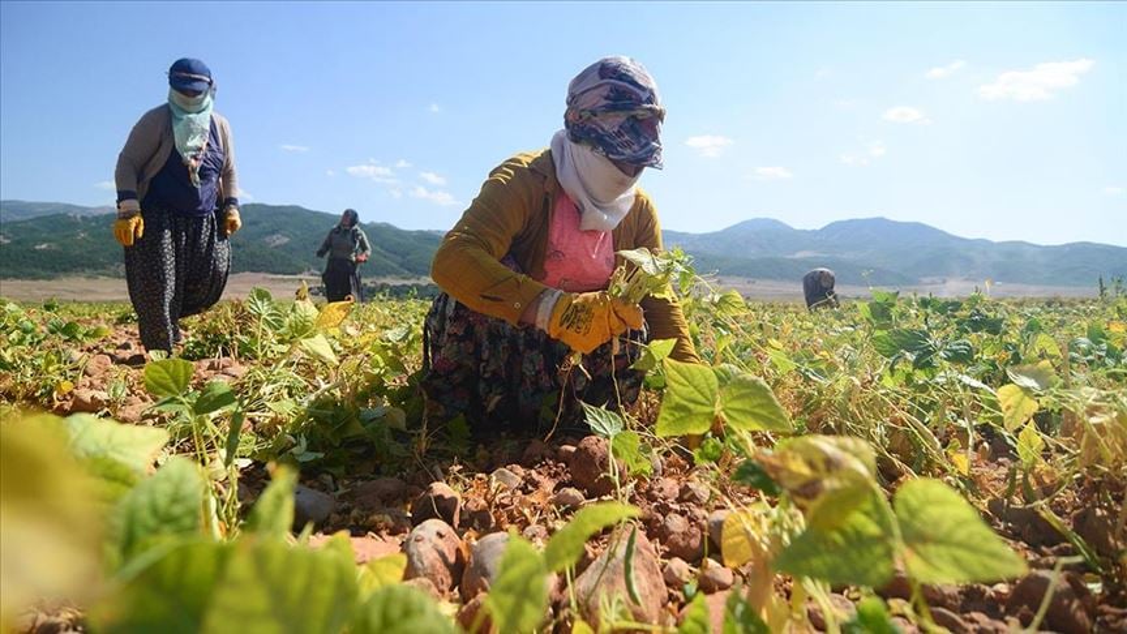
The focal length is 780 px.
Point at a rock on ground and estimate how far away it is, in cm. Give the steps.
Location: (616, 582)
Opposite edges: (578, 599), (660, 566)
Apparent span = sqrt((660 - 578)^2 + (599 - 566)^2) = 88 px
Actual span ≈ 13.5 cm
Distance = focal length * actual span / apparent span = 780 * 13.5 / 88 = 119.7 cm
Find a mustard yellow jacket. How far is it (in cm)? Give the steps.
Location: (527, 241)
Opposite edges: (454, 226), (678, 304)
Apparent span = sqrt((678 - 454)^2 + (304 - 226)^2) = 237 px
Actual span ≈ 63.2 cm
Distance = focal length * actual span / apparent span = 780 * 63.2 / 237 = 208.0 cm
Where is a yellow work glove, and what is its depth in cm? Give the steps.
Location: (591, 320)
Opposite edges: (548, 324), (641, 315)
Apparent span = sqrt((641 - 548)^2 + (324 - 315)^2) = 93 px
Actual span ≈ 22.6 cm
Distance = focal length * actual span / apparent span = 780 * 22.6 / 93 = 189.5 cm
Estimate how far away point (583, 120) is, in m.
2.146
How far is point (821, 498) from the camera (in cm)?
85.6
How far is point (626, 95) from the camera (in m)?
2.106
